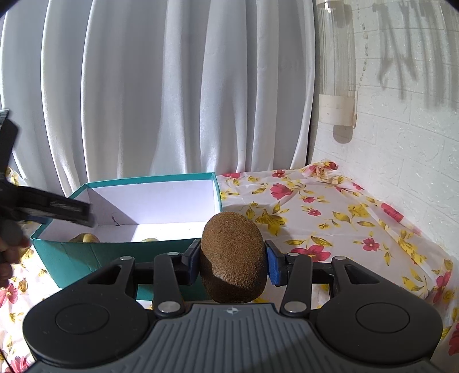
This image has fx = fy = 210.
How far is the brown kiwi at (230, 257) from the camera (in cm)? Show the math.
Physical size: about 3.6 cm
Edges: (200, 257), (266, 257)
Size in pixels = 266 - 200 = 66 px
Distance = focal length * physical size / size in pixels = 210 * 3.6 / 66 = 11.5 cm
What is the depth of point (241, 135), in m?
0.614
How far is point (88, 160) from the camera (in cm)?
49.3
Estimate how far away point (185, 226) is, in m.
0.428
